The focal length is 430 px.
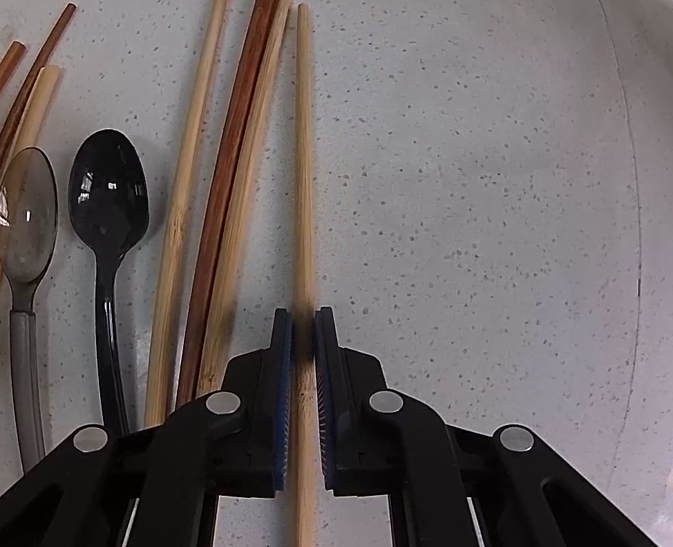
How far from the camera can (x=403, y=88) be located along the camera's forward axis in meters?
0.142

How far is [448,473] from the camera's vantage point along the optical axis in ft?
0.211

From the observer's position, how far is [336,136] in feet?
0.458

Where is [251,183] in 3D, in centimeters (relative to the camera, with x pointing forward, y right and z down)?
(13.4, -2.8, -2.9)

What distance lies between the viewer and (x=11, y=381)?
0.121 metres

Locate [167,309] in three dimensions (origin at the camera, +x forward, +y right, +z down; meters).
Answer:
(0.128, -0.053, 0.012)

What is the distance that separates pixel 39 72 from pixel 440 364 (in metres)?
0.197

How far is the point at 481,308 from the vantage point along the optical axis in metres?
0.138

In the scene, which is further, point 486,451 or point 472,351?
point 472,351

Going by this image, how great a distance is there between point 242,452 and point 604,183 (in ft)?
0.516

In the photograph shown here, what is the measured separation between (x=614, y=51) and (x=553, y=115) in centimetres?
6.2

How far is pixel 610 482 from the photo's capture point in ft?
0.444

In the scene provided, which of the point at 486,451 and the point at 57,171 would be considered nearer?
the point at 486,451

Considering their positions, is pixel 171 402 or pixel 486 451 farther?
pixel 171 402

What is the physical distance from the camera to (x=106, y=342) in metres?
0.123

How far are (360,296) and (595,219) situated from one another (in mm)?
96

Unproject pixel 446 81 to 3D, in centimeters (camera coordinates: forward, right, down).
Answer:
(14.3, 4.2, -7.0)

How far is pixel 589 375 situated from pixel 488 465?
0.094 m

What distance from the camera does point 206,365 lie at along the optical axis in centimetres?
12.8

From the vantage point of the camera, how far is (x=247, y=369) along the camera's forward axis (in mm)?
94

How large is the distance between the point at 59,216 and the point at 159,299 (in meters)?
0.054
